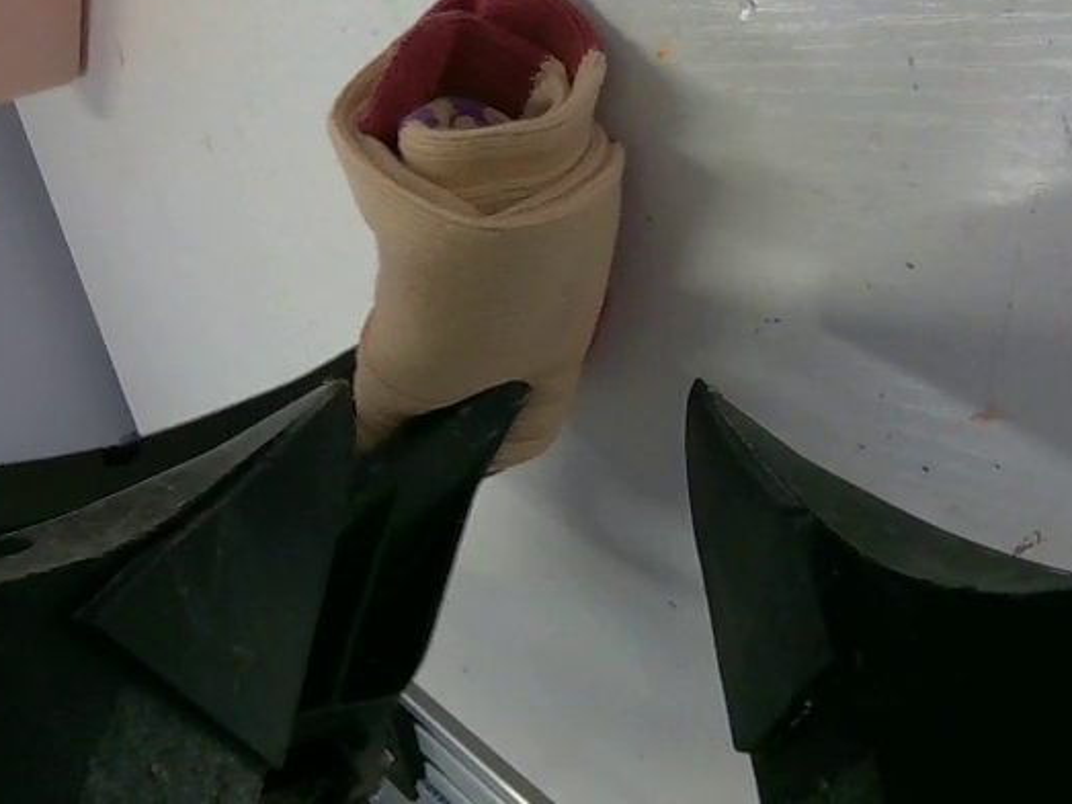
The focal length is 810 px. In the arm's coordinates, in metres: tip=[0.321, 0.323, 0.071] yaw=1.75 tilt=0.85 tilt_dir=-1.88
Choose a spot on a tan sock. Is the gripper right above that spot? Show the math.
Tan sock: at (495, 220)
Where the gripper would land: (701, 302)
Error right in the picture ~ -0.015 m
Error up in the picture ~ 0.030 m
Picture right, in the arm's axes = (cos(yaw), sin(yaw)) = (cos(1.75), sin(1.75)) = (-0.178, 0.984)
Picture up, in the arm's axes = (-sin(yaw), cos(yaw)) = (-0.984, -0.178)
Move = error right * picture right + error up * picture up = -0.015 * (-0.178, 0.984) + 0.030 * (-0.984, -0.178) = (-0.027, -0.020) m
New position = tip + move = (0.321, 0.323) + (-0.027, -0.020) = (0.294, 0.303) m
Length of the move = sqrt((-0.027)**2 + (-0.020)**2) = 0.034 m
Lined up (within 0.02 m)? 0.034 >= 0.02, so no
